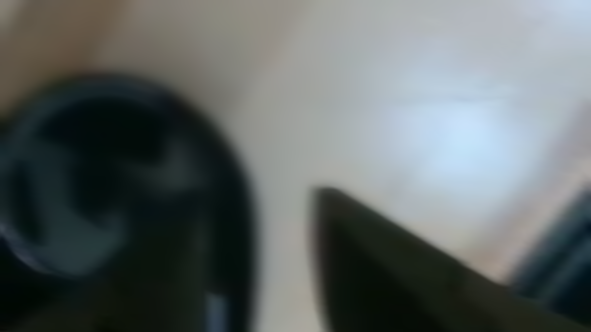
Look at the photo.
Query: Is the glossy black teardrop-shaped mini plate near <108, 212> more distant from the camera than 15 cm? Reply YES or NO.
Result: NO.
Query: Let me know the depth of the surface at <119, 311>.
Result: 6.3 cm.
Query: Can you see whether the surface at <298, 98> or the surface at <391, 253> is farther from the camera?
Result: The surface at <298, 98>.
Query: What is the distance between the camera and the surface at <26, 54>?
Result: 10.1 cm.
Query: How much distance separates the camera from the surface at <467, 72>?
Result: 14.4 cm.
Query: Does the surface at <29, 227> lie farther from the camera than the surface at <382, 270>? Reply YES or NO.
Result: YES.
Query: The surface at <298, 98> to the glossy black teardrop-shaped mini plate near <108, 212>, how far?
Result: 4.5 cm.
